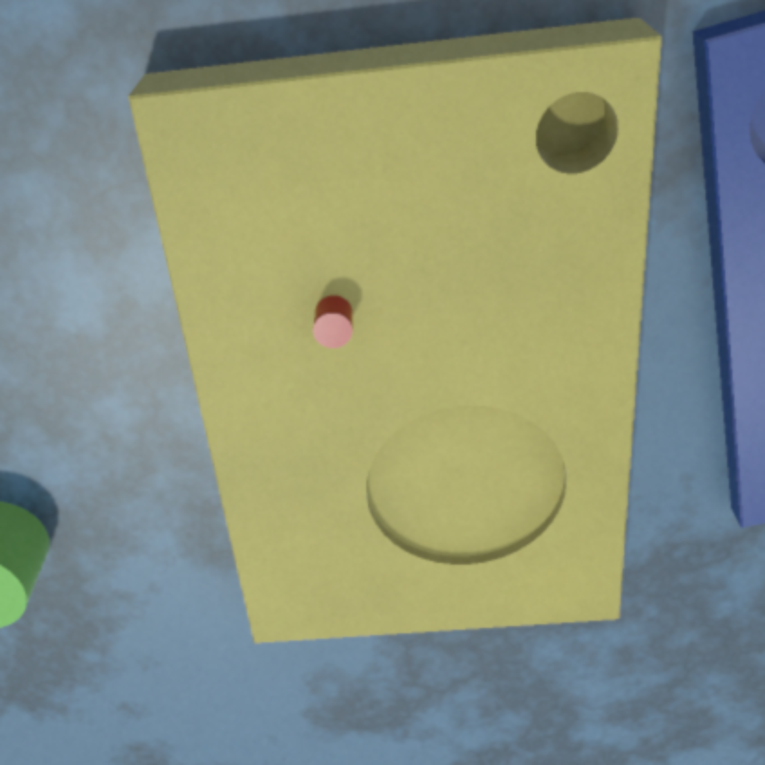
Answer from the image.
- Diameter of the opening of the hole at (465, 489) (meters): 0.047 metres
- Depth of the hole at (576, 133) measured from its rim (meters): 0.012 metres
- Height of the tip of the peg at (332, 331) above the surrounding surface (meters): 0.008 metres
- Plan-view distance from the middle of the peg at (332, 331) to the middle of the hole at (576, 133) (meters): 0.058 metres
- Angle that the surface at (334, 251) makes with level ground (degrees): 0 degrees
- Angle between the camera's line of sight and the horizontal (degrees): 59 degrees
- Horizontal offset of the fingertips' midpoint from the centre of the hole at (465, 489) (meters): 0.051 metres
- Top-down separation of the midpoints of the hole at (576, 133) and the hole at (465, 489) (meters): 0.084 metres
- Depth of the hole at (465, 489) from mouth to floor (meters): 0.003 metres
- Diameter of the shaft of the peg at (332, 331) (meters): 0.008 metres
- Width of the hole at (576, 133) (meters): 0.015 metres
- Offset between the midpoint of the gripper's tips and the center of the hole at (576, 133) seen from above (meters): 0.054 metres
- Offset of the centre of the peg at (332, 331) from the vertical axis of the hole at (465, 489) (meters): 0.055 metres
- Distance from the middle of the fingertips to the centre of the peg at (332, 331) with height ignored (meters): 0.006 metres
